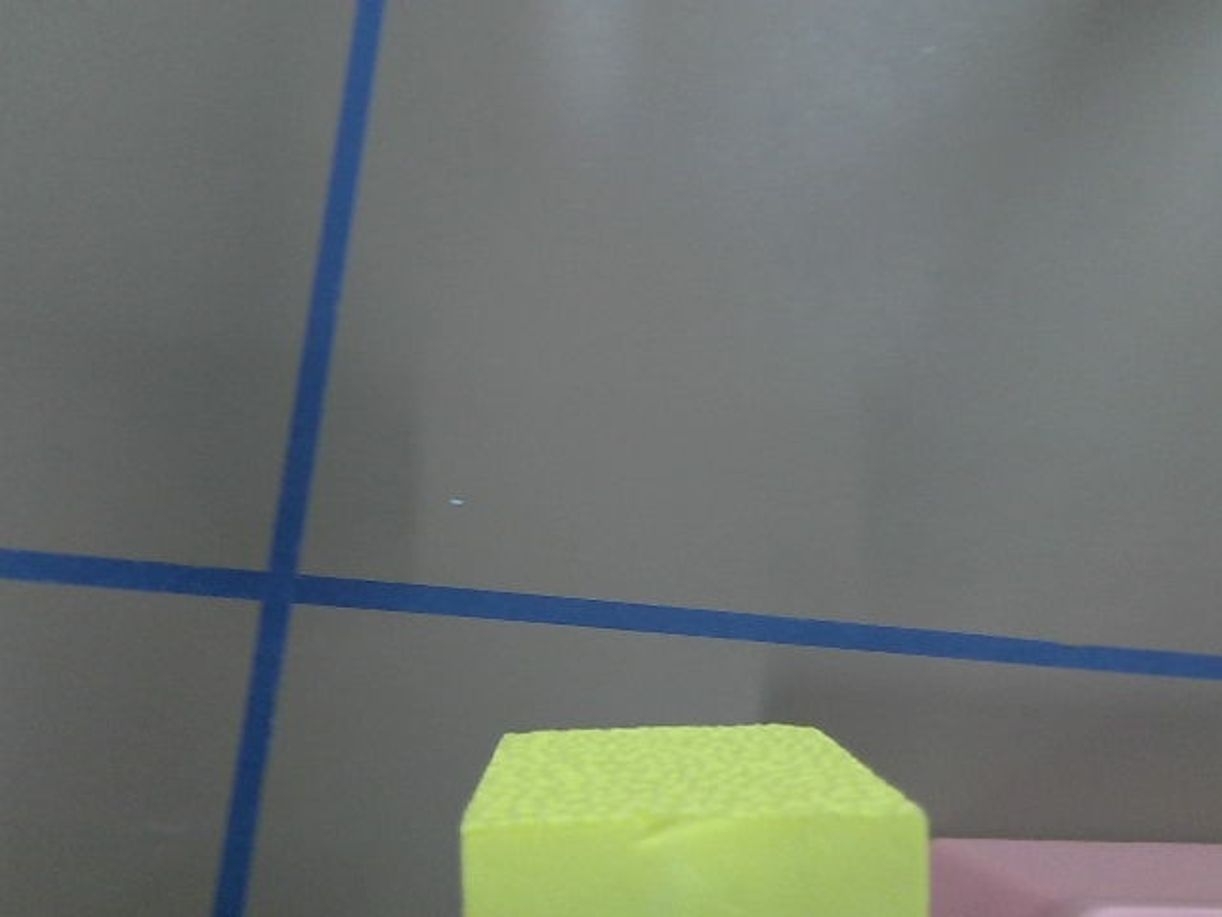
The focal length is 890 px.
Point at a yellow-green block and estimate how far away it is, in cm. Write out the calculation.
Pixel: (669, 820)
Edges: (464, 820), (925, 820)
Size in the image = 925 - 464 = 461 px
Actual size ≈ 5.4 cm
Distance = focal length * actual size / size in the image = 890 * 5.4 / 461 = 10.4 cm
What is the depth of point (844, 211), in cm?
36.0
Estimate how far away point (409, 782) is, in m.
0.308
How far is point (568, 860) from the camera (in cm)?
10.4
